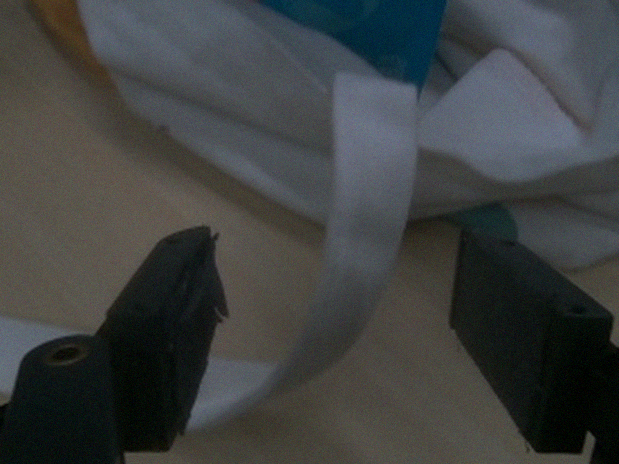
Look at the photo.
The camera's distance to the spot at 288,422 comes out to 158 millimeters.
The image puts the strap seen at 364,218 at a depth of 123 millimeters.
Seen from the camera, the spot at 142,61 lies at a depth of 186 millimeters.
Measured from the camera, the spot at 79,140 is 216 millimeters away.
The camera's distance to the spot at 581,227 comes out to 196 millimeters.
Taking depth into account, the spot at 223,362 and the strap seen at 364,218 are 77 millimeters apart.
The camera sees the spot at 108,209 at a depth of 197 millimeters.
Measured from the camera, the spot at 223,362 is 165 millimeters away.
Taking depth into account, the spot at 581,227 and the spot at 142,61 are 184 millimeters apart.
